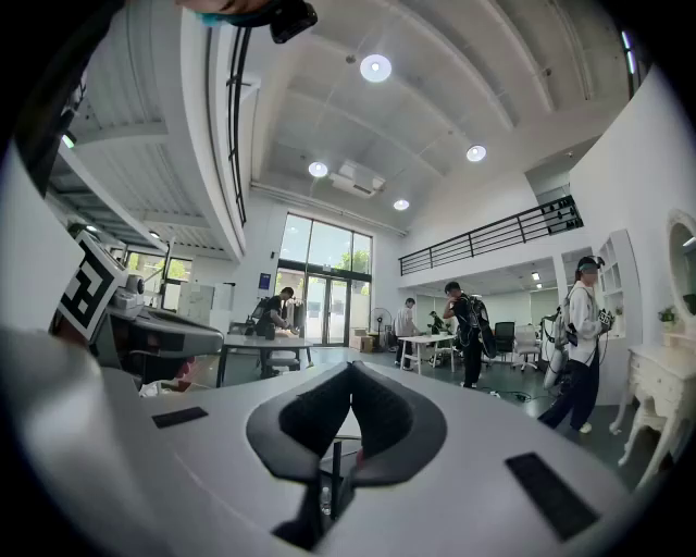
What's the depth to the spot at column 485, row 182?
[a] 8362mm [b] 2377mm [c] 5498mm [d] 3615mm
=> d
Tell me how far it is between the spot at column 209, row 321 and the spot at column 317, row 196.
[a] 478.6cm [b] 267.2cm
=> a
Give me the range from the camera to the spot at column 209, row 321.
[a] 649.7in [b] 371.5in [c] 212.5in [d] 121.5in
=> d
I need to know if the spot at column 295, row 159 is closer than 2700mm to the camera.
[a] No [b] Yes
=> a
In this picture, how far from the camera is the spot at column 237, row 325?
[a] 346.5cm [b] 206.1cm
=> a
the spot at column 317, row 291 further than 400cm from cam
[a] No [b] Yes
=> b
